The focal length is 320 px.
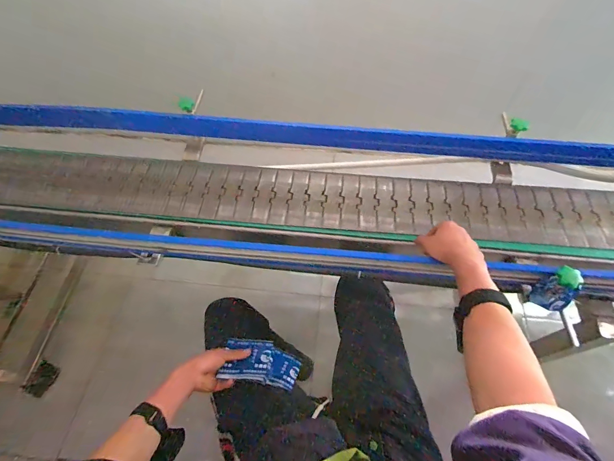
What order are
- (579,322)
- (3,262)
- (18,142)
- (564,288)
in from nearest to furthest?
(564,288) < (579,322) < (3,262) < (18,142)

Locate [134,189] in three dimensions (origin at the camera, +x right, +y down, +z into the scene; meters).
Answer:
(-0.414, -0.098, 0.775)

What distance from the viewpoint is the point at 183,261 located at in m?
1.460

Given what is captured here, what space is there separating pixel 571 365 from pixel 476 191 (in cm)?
112.8

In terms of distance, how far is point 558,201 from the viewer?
28.30 inches

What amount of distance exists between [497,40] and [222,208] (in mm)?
1280

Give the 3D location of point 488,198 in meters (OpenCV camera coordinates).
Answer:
(0.405, -0.071, 0.714)

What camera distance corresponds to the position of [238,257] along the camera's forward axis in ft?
2.020

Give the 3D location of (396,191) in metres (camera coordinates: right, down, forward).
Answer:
(0.202, -0.089, 0.729)

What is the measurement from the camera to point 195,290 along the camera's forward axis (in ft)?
4.823

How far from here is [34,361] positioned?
1.215 meters

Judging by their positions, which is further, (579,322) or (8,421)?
(8,421)

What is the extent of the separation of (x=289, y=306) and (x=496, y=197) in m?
0.920

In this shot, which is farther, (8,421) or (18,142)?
(18,142)

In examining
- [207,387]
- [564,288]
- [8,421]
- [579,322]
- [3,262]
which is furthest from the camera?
[3,262]

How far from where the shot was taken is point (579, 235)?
2.181ft

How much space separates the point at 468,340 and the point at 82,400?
150.6 cm

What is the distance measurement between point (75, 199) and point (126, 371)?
946 millimetres

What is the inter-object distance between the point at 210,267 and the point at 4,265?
90.0 centimetres

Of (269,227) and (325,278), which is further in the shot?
(325,278)

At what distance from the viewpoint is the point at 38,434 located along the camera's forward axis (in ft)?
3.921

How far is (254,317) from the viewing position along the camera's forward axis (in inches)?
34.36

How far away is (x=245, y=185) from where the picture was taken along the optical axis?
750 millimetres
